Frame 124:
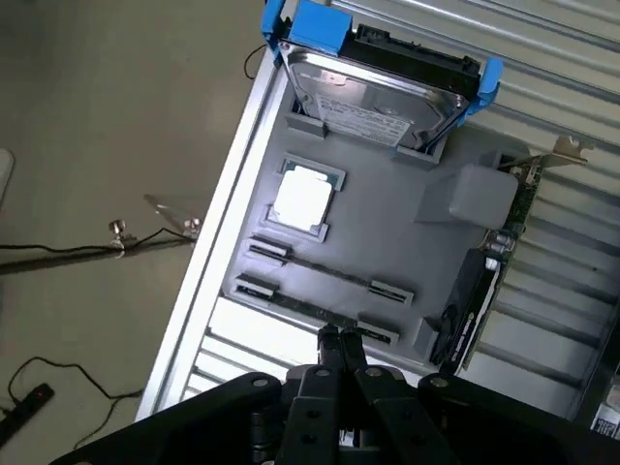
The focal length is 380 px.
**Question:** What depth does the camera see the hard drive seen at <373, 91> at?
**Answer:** 0.198 m.

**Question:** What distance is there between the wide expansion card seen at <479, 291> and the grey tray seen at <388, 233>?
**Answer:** 0.094 m.

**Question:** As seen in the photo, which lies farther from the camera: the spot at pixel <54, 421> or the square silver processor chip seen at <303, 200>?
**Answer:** The spot at pixel <54, 421>.

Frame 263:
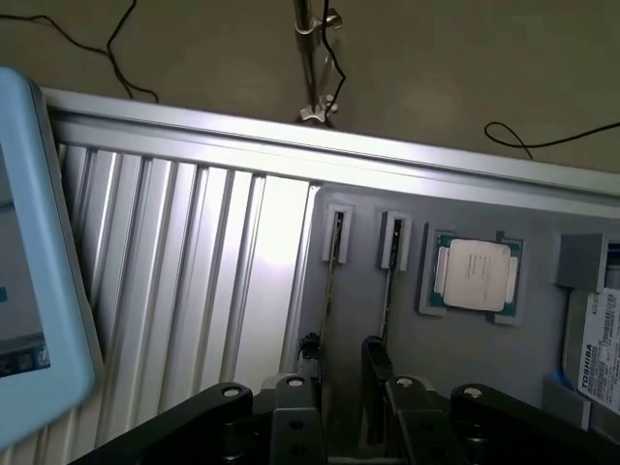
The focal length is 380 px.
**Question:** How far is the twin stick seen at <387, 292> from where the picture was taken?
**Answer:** 0.241 m.

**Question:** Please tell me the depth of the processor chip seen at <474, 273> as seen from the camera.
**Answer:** 0.232 m.

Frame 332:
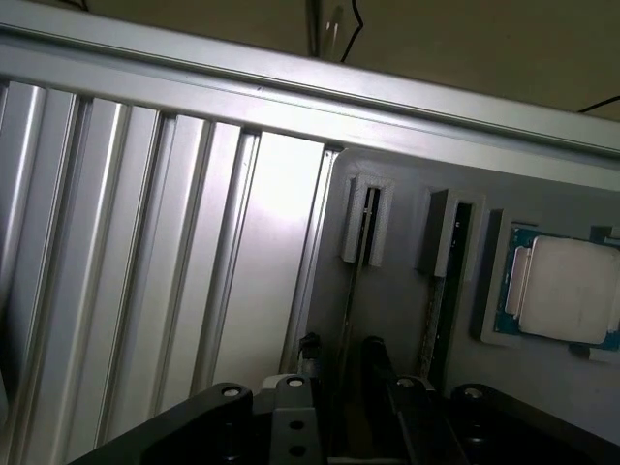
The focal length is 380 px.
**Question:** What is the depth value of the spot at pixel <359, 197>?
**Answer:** 0.159 m.

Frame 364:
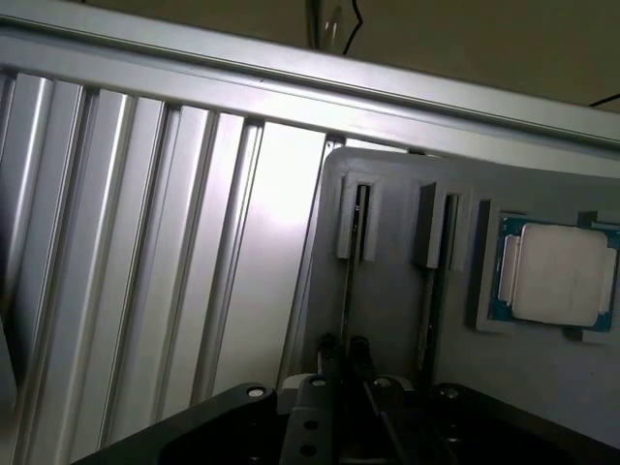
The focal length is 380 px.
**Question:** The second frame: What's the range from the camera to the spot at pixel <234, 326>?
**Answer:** 0.260 m.

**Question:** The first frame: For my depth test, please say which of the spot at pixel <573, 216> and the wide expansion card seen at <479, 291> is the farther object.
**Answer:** The spot at pixel <573, 216>.

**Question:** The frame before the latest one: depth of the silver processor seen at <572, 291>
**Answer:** 0.157 m.

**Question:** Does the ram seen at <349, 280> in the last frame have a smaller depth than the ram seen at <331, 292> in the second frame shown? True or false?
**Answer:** True.

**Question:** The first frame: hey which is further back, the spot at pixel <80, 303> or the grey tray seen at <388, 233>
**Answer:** The spot at pixel <80, 303>.

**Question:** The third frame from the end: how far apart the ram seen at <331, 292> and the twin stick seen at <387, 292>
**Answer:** 0.035 m.

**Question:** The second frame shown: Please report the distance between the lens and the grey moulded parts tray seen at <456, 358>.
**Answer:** 0.243 m.

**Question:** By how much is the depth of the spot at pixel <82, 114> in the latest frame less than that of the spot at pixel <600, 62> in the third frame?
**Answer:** 0.833 m.

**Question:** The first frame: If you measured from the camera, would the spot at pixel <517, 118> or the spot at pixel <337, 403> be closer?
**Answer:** The spot at pixel <337, 403>.

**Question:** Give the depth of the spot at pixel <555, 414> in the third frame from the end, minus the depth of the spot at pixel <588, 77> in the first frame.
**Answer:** -0.092 m.

